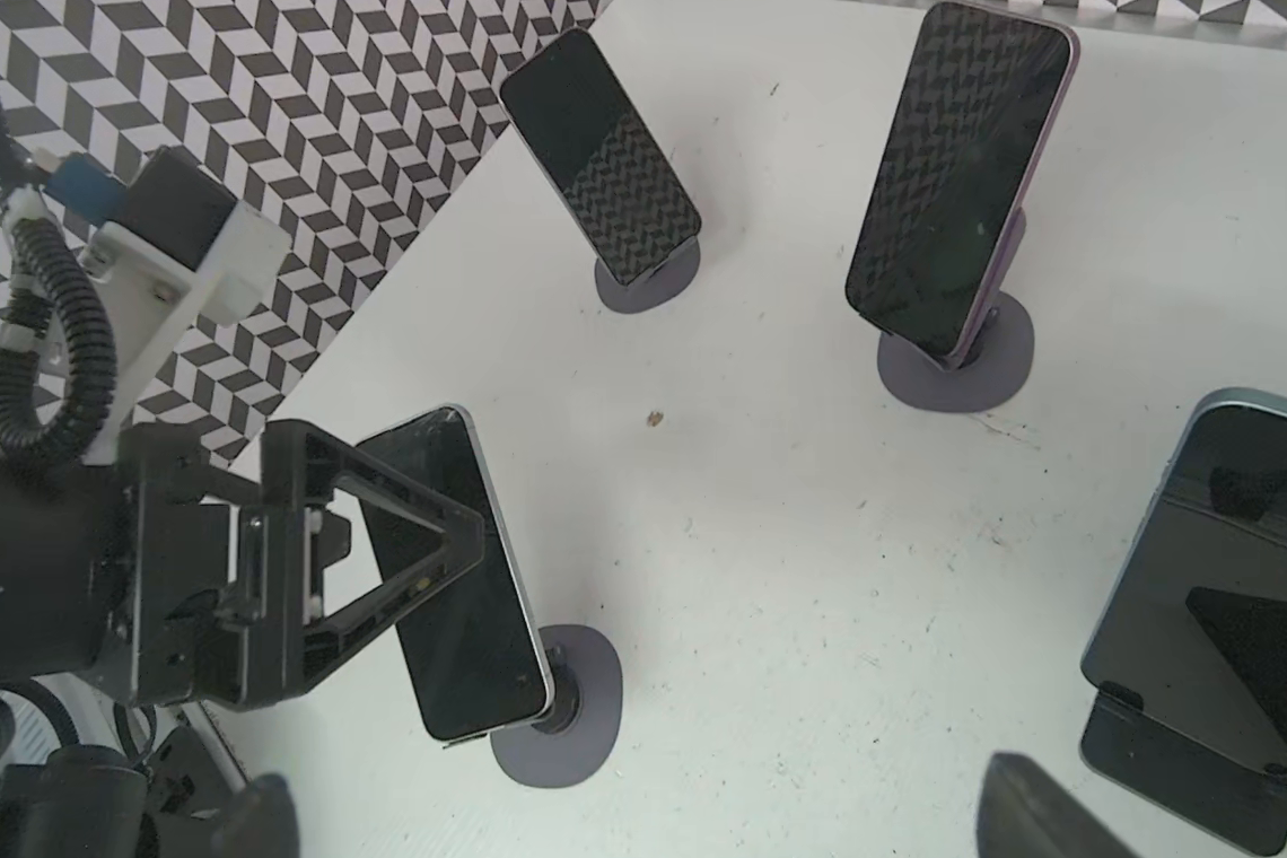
Sliding the camera sideways to centre the phone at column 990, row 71, which way should it move, left or right? -> right
Does the phone fall inside the right half of the frame? -> yes
Ranking the objects by how close they appear to the image's bottom edge, closest first, does the black smartphone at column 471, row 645 rank above the phone? -> yes
Plotting raw top-origin pixel (x, y) centers on a standard y-up chart, which point sits nearer the chart's bottom, the black smartphone or the phone? -> the phone
